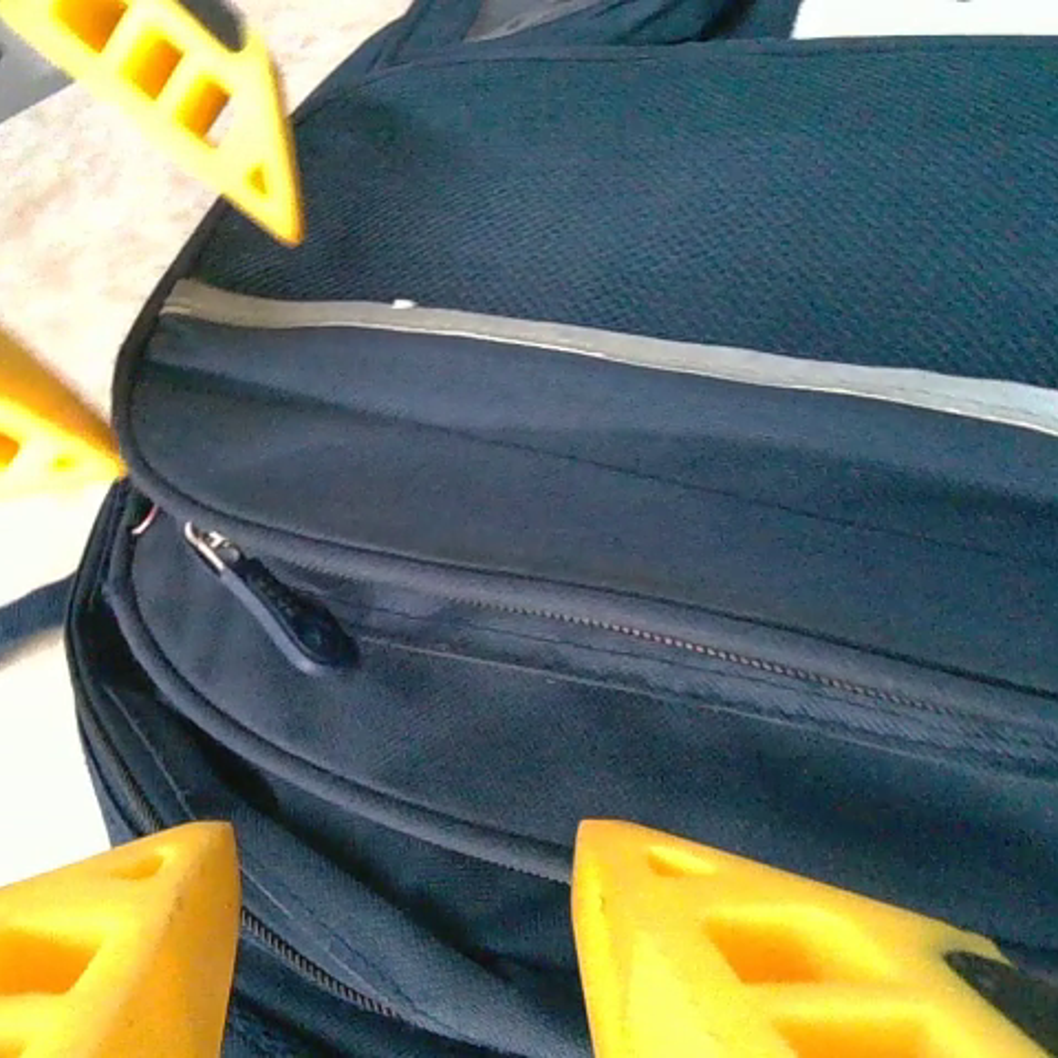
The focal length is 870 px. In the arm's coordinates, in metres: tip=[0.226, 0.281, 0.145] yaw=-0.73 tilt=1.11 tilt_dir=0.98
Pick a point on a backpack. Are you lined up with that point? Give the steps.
Backpack: pixel (638, 472)
Going straight down, the gripper lands at: (509, 980)
Error right in the picture ≈ 0.034 m
Error up in the picture ≈ 0.070 m
Picture right, in the arm's axes = (cos(yaw), sin(yaw)) = (cos(-0.73), sin(-0.73)) = (0.745, -0.667)
Picture up, in the arm's axes = (-sin(yaw), cos(yaw)) = (0.667, 0.745)
Move = error right × picture right + error up × picture up = 0.034 × (0.745, -0.667) + 0.070 × (0.667, 0.745) = (0.072, 0.029) m
Target = tip + move = (0.226, 0.281) + (0.072, 0.029) = (0.298, 0.310) m
Length of the move = √(0.072² + 0.029²) = 0.078 m
Lined up (within 0.02 m)? 0.078 ≥ 0.02, so no
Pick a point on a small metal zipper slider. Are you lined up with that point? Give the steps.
Small metal zipper slider: pixel (309, 638)
Going straight down, the gripper lands at: (509, 980)
Error right in the picture ≈ -0.031 m
Error up in the picture ≈ 0.059 m
Picture right, in the arm's axes = (cos(yaw), sin(yaw)) = (cos(-0.73), sin(-0.73)) = (0.745, -0.667)
Picture up, in the arm's axes = (-sin(yaw), cos(yaw)) = (0.667, 0.745)
Move = error right × picture right + error up × picture up = -0.031 × (0.745, -0.667) + 0.059 × (0.667, 0.745) = (0.016, 0.065) m
Target = tip + move = (0.226, 0.281) + (0.016, 0.065) = (0.242, 0.346) m
Length of the move = √(0.016² + 0.065²) = 0.067 m
Lined up (within 0.02 m)? 0.067 ≥ 0.02, so no
